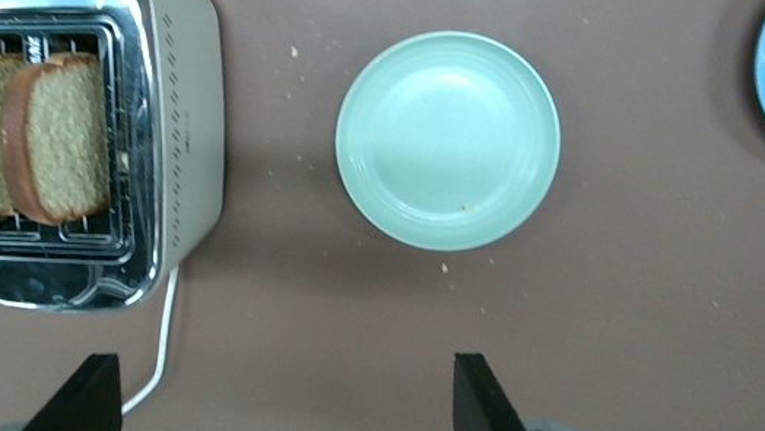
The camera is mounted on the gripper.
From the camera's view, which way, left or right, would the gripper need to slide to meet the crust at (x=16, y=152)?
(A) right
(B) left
B
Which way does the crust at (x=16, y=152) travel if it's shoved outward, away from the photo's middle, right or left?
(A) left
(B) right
A
